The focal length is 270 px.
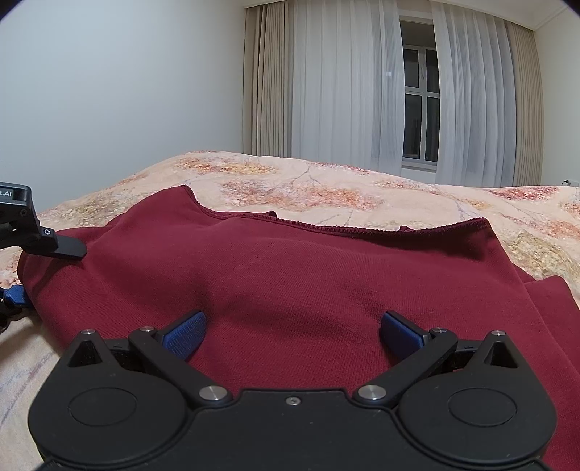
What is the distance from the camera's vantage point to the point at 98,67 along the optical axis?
1.02 meters

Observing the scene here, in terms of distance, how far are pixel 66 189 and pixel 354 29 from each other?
111.11 inches

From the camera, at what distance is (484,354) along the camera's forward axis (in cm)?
6.6

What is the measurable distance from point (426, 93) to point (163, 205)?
135.34 inches

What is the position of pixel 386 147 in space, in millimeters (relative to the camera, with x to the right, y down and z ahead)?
(901, -991, 2397)

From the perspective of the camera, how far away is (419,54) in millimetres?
2411

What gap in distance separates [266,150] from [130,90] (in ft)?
5.33

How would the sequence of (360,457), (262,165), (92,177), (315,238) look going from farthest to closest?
(92,177), (262,165), (315,238), (360,457)

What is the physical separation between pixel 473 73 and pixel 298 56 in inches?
71.52

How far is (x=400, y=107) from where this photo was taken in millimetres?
2229

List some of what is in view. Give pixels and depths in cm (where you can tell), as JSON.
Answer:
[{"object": "floral bedspread", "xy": [362, 188], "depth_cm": 53.2}, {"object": "loose hem", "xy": [344, 230], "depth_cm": 28.0}, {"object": "dark red garment", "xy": [290, 275]}]

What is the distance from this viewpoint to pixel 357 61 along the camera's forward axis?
7.096ft

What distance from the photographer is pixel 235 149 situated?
2.65 meters

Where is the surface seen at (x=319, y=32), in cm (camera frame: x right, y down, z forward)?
(26.7, -225.4, 213.6)

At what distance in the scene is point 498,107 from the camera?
182.0 centimetres

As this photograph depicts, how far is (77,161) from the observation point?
1.11 metres

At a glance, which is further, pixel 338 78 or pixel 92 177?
pixel 338 78

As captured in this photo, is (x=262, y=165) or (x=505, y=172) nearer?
(x=262, y=165)
